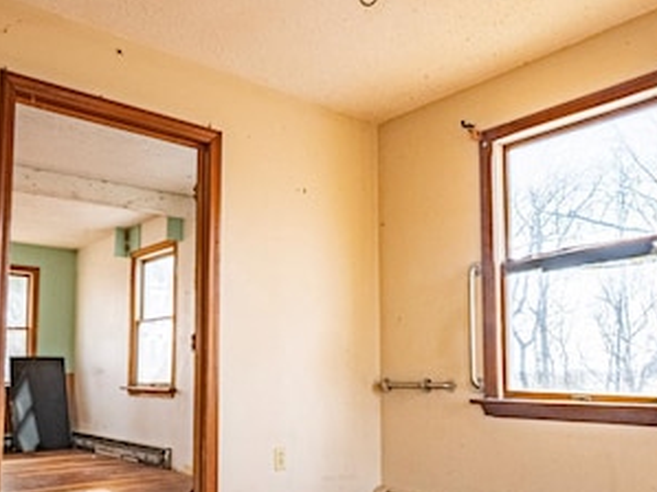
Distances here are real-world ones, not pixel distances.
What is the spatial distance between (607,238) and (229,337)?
1759 millimetres

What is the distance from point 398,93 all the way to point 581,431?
6.35 ft

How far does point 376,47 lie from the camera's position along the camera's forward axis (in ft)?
9.84

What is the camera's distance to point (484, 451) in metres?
3.02

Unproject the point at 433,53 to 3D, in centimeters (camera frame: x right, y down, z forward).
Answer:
(47, -88, 308)

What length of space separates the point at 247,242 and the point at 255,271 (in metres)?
0.15

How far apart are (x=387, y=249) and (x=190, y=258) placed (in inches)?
97.9

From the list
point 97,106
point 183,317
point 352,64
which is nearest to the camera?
point 97,106

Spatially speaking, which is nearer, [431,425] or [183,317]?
[431,425]

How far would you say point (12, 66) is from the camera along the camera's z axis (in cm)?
242

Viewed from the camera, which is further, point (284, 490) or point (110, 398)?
point (110, 398)

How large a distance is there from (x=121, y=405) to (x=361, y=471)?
356 cm

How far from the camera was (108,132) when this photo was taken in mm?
4028

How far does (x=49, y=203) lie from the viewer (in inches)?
215

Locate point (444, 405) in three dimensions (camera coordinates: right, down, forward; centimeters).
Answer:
(61, 85, 324)

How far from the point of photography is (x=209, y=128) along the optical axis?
3.04 m

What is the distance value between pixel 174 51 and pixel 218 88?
0.93ft

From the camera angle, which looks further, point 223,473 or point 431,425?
point 431,425

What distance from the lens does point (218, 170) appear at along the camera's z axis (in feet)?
9.99

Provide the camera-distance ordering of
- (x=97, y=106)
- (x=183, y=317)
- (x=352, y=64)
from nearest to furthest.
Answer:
(x=97, y=106), (x=352, y=64), (x=183, y=317)

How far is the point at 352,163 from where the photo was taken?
3.73 metres

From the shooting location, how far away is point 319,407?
327 cm

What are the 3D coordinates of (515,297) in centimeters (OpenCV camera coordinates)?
(90, 27, 310)
